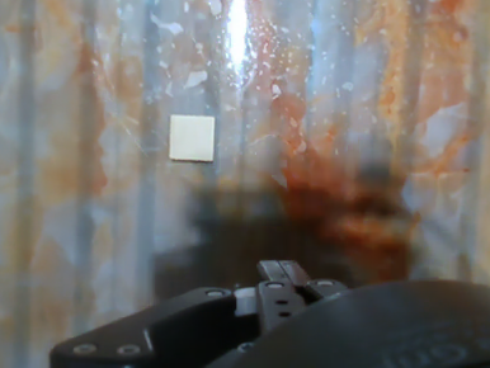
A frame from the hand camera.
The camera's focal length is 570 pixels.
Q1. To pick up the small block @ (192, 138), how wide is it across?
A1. 3.0 centimeters

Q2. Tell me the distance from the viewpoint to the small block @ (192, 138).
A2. It's roughly 38.4 centimeters from the lens.

